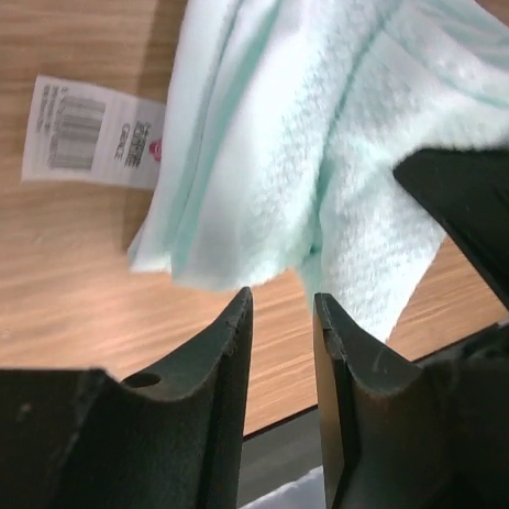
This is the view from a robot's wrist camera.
What is the fingertip distance to the white label near (95,134)?
0.080 m

How far does the hand need to go straight ahead to be even with the towel near (308,85)?
0.044 m

how much to nudge the hand left or right for the towel near (308,85)
right: 0.008 m

